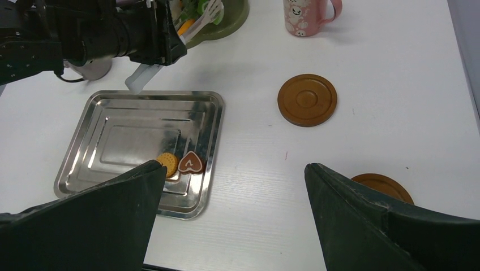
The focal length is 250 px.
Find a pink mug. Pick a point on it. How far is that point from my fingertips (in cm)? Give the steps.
Where the fingertips would meet: pixel (234, 164), depth: about 14.9 cm
Pink mug: pixel (305, 17), depth: about 47.1 cm
Forward = object depth - fingertip depth = 47.1 - 14.9 = 32.2 cm
Right of the fingertips: about 13.4 cm
Down from the fingertips: about -24.6 cm
Total distance = sqrt(forward^2 + right^2 + down^2) = sqrt(32.2^2 + 13.4^2 + (-24.6)^2) = 42.7 cm
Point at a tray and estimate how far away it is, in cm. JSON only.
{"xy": [130, 140], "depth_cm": 52.5}
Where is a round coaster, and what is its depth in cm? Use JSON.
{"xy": [307, 99], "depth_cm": 46.0}
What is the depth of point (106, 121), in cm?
56.1
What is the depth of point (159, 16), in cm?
36.4
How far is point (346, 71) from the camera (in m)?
0.473
